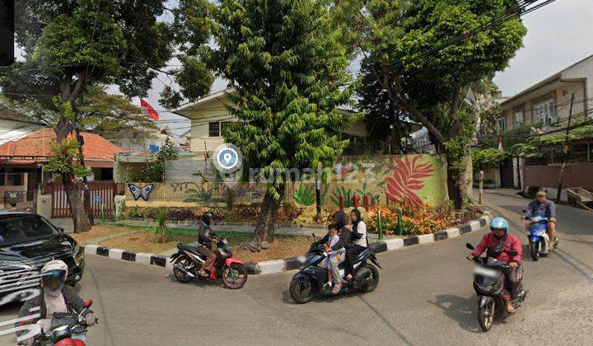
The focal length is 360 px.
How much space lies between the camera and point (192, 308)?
5.40m

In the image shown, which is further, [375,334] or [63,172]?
[63,172]

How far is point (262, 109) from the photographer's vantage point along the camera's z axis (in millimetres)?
7824

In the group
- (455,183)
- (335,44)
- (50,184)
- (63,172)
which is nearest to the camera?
(335,44)

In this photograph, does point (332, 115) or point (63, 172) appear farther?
point (63, 172)

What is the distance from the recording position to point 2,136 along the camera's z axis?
32125 mm

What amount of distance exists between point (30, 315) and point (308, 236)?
7.58 m

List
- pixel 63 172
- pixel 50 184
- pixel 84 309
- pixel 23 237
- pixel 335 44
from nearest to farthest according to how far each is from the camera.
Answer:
pixel 84 309, pixel 23 237, pixel 335 44, pixel 63 172, pixel 50 184

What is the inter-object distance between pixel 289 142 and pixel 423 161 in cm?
765

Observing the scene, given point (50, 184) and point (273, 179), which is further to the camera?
point (50, 184)

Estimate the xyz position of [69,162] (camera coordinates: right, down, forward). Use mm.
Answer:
(-6890, -313, 10938)

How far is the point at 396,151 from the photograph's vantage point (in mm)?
19281

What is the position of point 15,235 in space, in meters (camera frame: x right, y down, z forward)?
(-5.14, 1.14, 6.59)

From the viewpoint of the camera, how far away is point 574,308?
16.0ft

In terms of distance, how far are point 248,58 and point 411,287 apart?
17.4 feet

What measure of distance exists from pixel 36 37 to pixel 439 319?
14.1m

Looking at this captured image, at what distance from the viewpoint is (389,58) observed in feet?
42.7

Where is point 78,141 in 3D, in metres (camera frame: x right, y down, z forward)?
(-7.15, -1.04, 11.83)

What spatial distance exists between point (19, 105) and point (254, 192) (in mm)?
9632

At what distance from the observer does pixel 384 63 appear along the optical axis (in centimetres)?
1314

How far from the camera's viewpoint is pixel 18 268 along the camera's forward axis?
535cm

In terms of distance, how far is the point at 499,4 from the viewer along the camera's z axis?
37.4ft

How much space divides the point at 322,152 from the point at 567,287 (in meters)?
4.80
